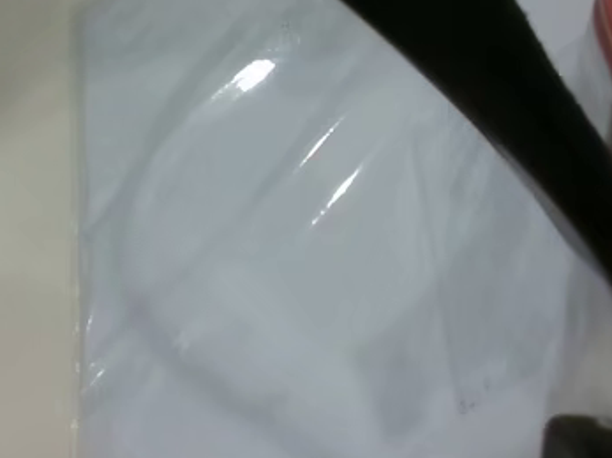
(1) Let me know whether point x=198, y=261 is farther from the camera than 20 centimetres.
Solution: Yep
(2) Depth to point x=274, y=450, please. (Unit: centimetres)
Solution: Roughly 27.8 centimetres from the viewpoint.
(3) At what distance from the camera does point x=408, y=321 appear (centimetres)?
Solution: It's roughly 28.2 centimetres from the lens.
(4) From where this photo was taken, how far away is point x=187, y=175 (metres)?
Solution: I'd estimate 0.334 metres.
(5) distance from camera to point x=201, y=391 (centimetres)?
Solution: Roughly 29.4 centimetres.
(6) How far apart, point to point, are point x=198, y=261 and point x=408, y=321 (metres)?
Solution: Around 0.069 metres.
